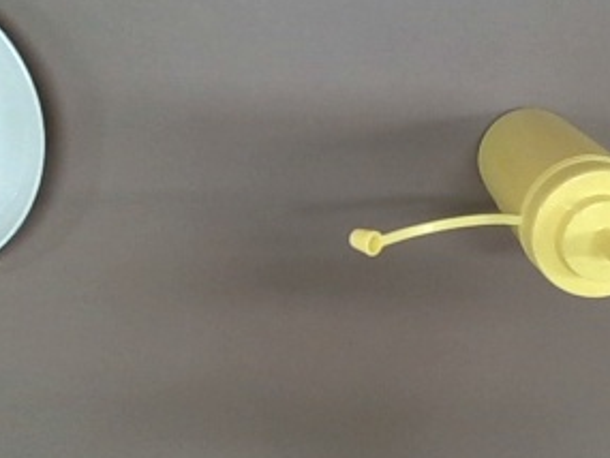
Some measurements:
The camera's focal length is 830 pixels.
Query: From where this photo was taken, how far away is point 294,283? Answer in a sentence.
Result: Point 294,283 sits 55.6 cm from the camera.
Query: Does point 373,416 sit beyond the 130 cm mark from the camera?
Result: no
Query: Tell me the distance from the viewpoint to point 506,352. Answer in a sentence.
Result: Along the camera's viewing axis, point 506,352 is 56.3 cm out.
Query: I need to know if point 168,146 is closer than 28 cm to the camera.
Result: no
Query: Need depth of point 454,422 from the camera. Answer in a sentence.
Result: In this image, the depth of point 454,422 is roughly 58.1 cm.
